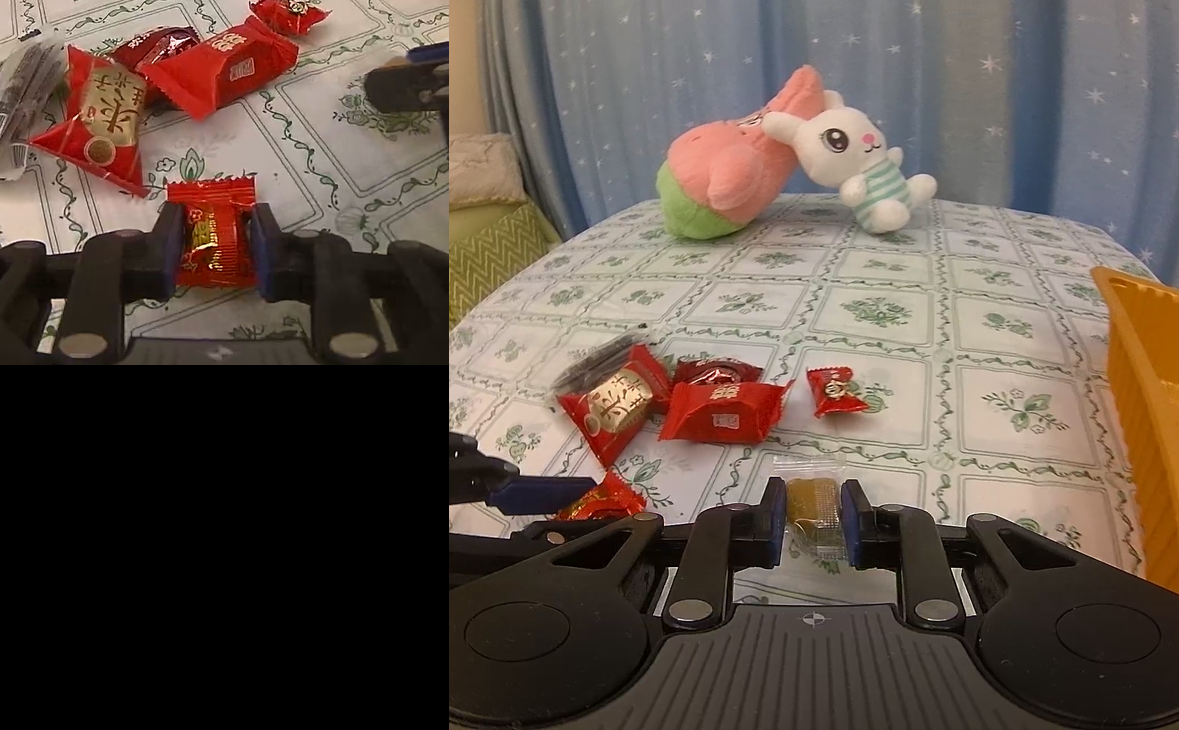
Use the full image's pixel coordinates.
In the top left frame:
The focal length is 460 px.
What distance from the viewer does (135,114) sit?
0.607 ft

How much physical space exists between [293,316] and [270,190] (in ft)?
0.177

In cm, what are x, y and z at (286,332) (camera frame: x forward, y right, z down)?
(15.3, 2.1, 5.2)

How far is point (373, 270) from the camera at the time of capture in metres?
0.094

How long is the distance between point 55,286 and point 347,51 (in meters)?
0.195

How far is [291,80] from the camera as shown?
223 millimetres

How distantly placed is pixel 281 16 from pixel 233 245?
0.145m

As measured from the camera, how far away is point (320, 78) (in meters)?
0.223

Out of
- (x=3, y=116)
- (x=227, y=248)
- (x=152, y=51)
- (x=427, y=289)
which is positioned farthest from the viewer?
(x=152, y=51)

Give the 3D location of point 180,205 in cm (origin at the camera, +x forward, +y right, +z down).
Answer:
(13.8, -1.3, 0.7)

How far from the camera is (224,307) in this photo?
0.520ft

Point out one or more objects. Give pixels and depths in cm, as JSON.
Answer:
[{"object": "red candy", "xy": [214, 236], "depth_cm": 14.5}]

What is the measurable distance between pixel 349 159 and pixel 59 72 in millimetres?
138

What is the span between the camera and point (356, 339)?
0.220ft

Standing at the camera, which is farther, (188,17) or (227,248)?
(188,17)

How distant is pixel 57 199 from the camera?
18.5cm

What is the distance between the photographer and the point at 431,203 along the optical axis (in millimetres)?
178

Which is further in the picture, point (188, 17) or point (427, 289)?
point (188, 17)
